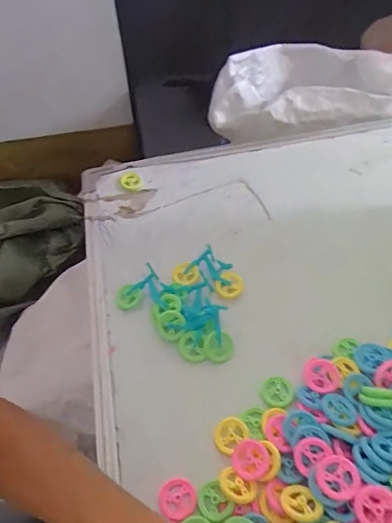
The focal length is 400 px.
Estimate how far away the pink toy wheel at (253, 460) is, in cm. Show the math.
Opposite edges: (250, 439), (250, 481)
Physical size ~ 3.4 cm
Size in the image = 481 - 439 = 42 px
Depth = focal length * physical size / size in the image = 400 * 3.4 / 42 = 32.4 cm
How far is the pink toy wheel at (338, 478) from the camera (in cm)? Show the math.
Opposite edges: (338, 455), (338, 502)
Physical size ~ 3.5 cm
Size in the image = 502 - 455 = 47 px
Depth = focal length * physical size / size in the image = 400 * 3.5 / 47 = 29.8 cm
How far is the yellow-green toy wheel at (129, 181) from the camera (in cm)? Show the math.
Opposite edges: (119, 181), (142, 181)
Physical size ~ 3.2 cm
Size in the image = 142 - 119 = 23 px
Depth = focal length * physical size / size in the image = 400 * 3.2 / 23 = 55.7 cm
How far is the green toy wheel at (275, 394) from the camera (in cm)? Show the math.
Opposite edges: (260, 392), (294, 392)
Physical size ~ 3.1 cm
Size in the image = 294 - 260 = 34 px
Depth = focal length * physical size / size in the image = 400 * 3.1 / 34 = 36.5 cm
